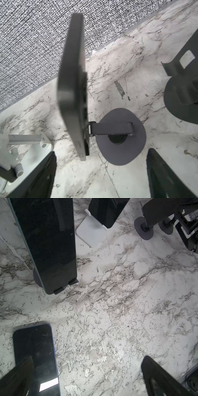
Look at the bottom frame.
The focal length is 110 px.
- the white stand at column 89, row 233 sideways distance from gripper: right 1.3cm
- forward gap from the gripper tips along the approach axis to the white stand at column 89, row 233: 28.9cm
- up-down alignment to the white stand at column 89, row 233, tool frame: up 10.3cm
